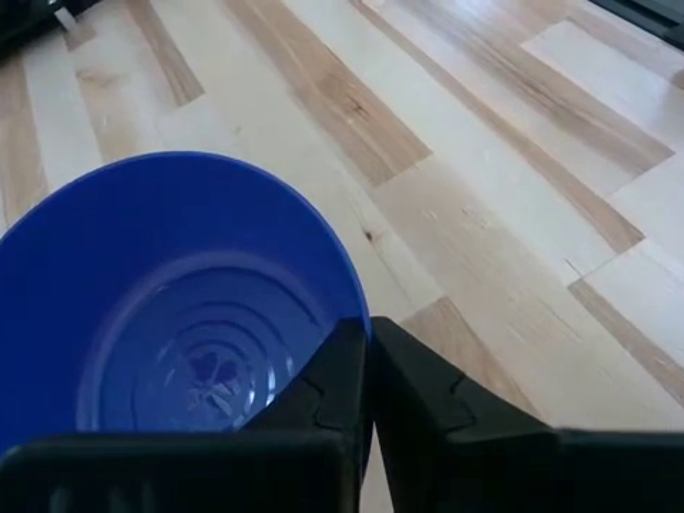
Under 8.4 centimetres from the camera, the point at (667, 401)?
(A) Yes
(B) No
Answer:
(B)
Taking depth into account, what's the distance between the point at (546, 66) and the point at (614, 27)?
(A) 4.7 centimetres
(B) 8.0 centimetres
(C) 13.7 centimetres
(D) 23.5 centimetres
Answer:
(A)
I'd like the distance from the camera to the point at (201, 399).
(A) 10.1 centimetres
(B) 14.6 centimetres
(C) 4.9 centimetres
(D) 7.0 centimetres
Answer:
(B)
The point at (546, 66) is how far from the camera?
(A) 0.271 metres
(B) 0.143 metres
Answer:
(A)
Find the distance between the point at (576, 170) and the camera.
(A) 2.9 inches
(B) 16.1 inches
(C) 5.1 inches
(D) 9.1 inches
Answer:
(D)
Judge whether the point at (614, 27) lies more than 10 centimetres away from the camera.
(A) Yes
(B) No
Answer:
(A)
